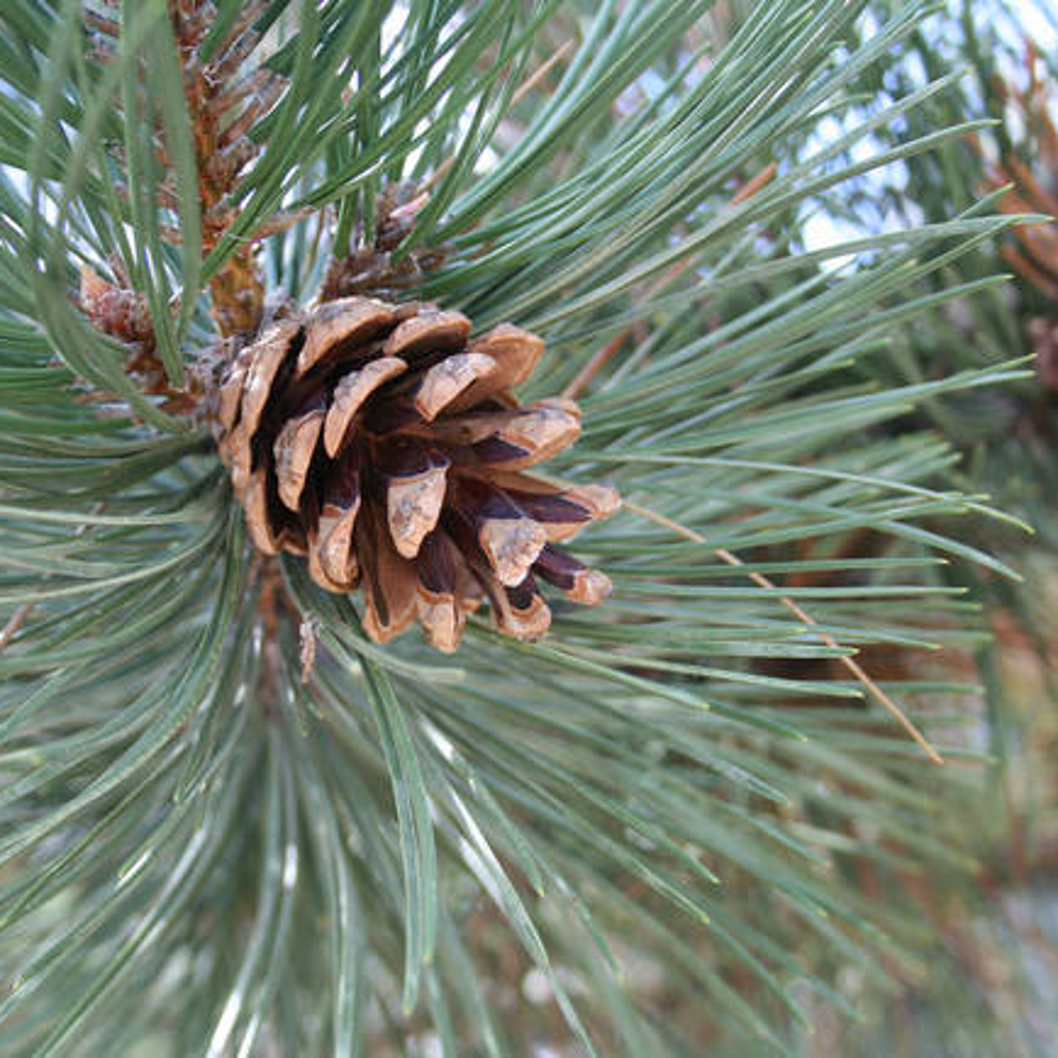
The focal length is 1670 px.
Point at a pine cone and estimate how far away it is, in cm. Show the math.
Position in the image: (405, 464)
Edges: (240, 352), (600, 600)
Size in pixels = sqrt((600 - 240)**2 + (600 - 352)**2) = 437 px
Actual size ~ 6.0 cm
Depth = focal length * actual size / size in pixels = 1670 * 6.0 / 437 = 22.9 cm
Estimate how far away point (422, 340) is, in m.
0.223
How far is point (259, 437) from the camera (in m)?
0.234
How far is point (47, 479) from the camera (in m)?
0.230
